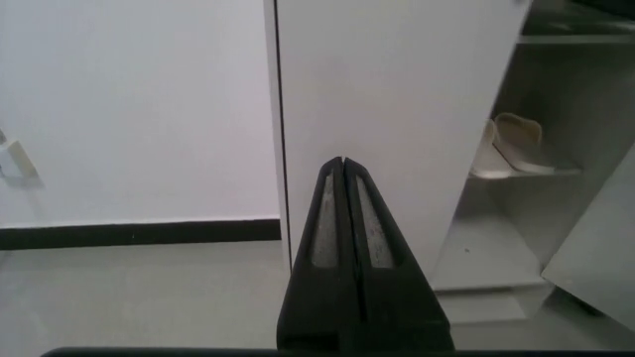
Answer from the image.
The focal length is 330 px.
- Find the distance between the point at 616,215 and the camera.
[A] 432 millimetres
[B] 206 millimetres
- [A] 432 millimetres
- Check whether the distance from the camera to the point at 371,140 is below 800 millimetres.
[A] Yes
[B] No
- [A] Yes
- The point at 75,37 — depth?
[A] 1016 millimetres
[B] 238 millimetres
[C] 492 millimetres
- [C] 492 millimetres
